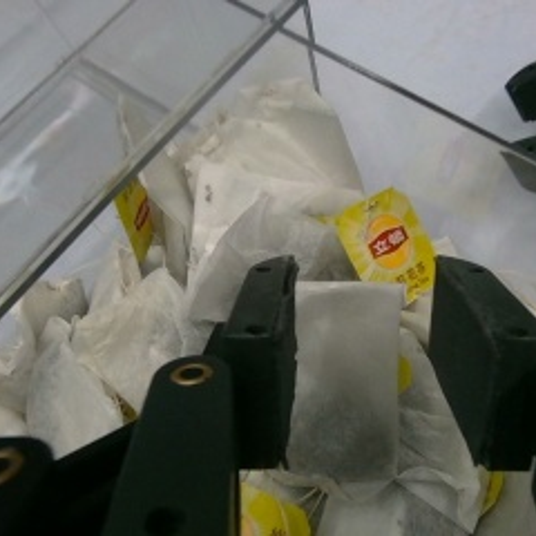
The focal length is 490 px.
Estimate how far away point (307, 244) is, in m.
0.133
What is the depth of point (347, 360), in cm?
11.4
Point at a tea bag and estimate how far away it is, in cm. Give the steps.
Location: (345, 412)
Opposite edges: (341, 481), (352, 282)
Size in pixels = √((352 - 341)² + (481 - 282)²) = 199 px
Actual size ≈ 4.8 cm
Distance = focal length × actual size / size in pixels = 490 × 4.8 / 199 = 11.8 cm
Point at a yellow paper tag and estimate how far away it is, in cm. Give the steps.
Location: (387, 244)
Opposite edges: (364, 202), (415, 296)
Size in pixels = √((415 - 364)² + (296 - 202)²) = 107 px
Actual size ≈ 3.1 cm
Distance = focal length × actual size / size in pixels = 490 × 3.1 / 107 = 14.2 cm
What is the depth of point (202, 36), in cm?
27.3
